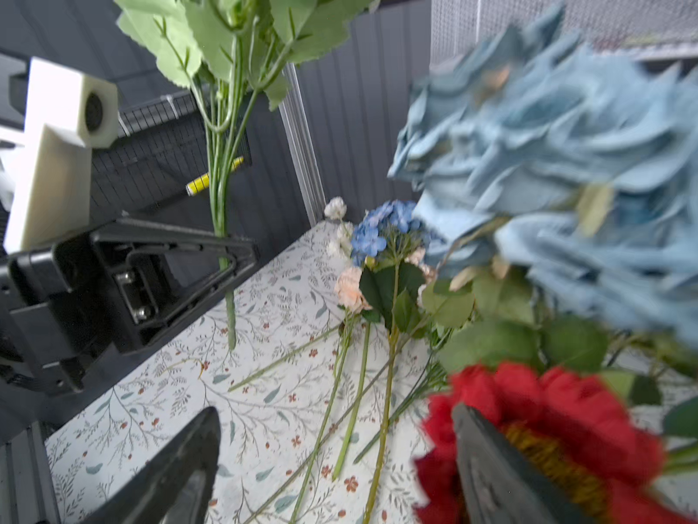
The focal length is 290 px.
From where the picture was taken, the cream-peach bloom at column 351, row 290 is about 51 centimetres away.
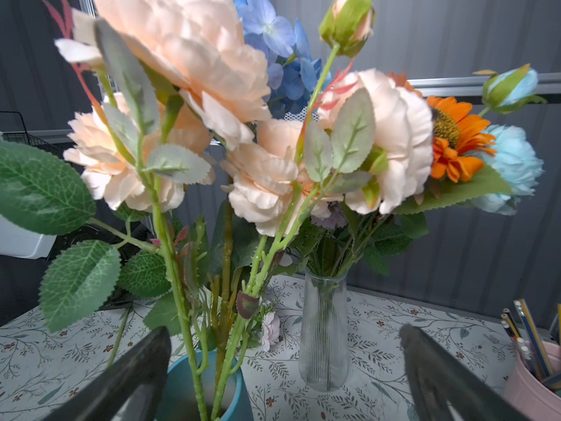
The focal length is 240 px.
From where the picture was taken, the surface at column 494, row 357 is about 43 centimetres away.
